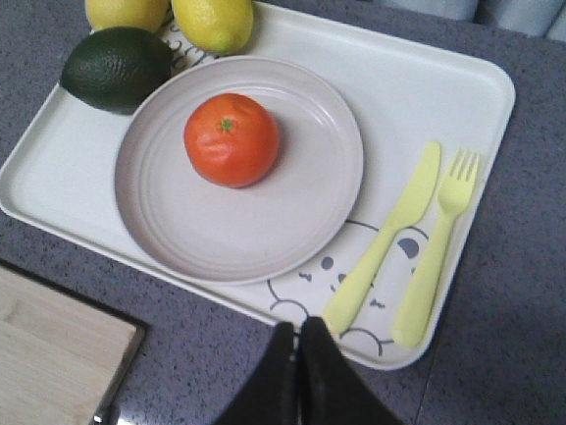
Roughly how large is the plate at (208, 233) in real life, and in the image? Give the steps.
True size ≈ 19.7 cm
Opposite edges: (115, 169), (362, 169)
Apparent size = 362 - 115 = 247 px
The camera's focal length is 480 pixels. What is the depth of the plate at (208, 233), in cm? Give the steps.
Depth = focal length × true size / apparent size = 480 × 19.7 / 247 = 38.3 cm
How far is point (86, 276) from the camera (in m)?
0.39
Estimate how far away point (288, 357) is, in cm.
9.3
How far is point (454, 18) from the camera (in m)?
0.43
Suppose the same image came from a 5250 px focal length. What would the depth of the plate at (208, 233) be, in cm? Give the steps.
Depth = focal length × true size / apparent size = 5250 × 19.7 / 247 = 418.7 cm
